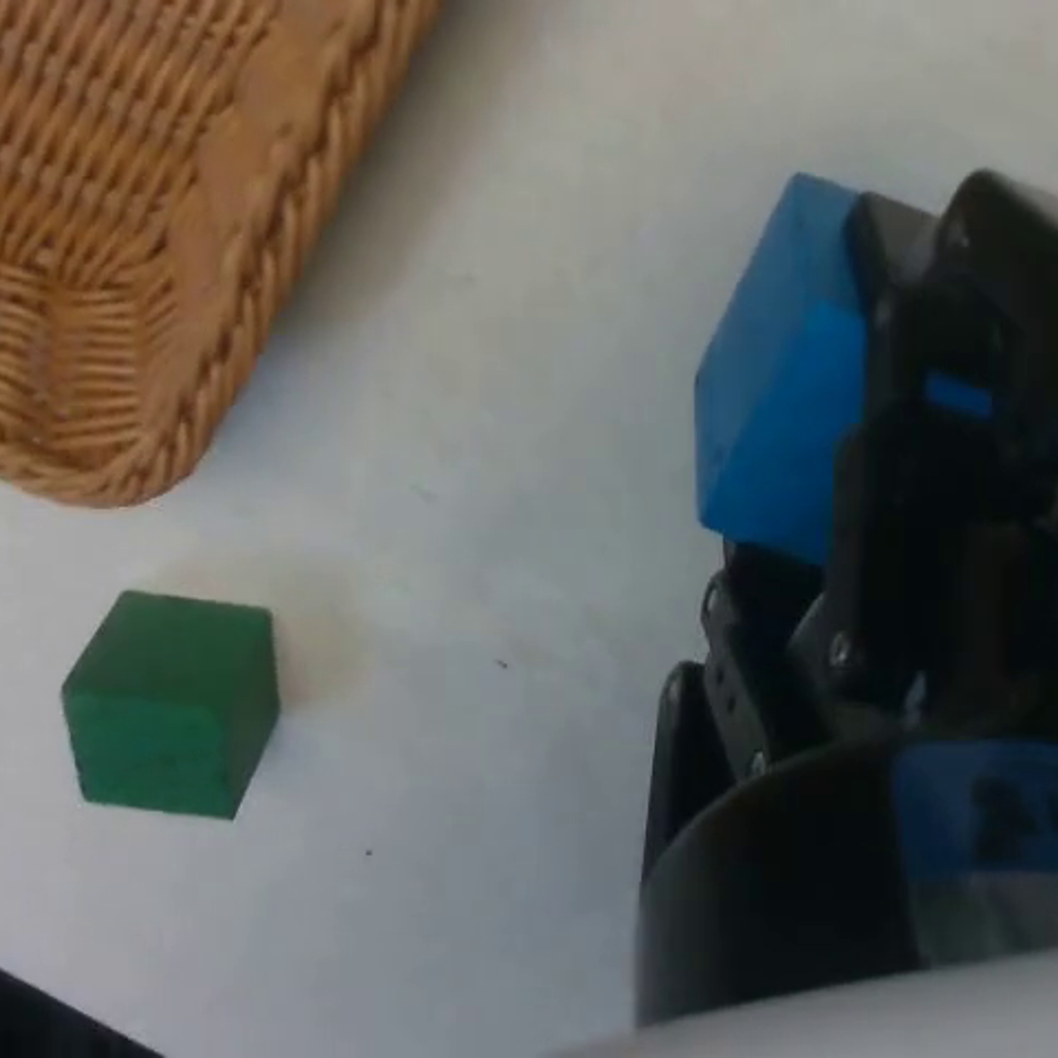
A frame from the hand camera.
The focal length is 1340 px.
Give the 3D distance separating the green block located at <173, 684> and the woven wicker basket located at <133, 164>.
15.6cm.
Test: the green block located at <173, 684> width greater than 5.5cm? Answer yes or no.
Yes.
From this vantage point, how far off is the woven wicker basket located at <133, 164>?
34.1cm.
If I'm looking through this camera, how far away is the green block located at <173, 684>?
41.2cm.
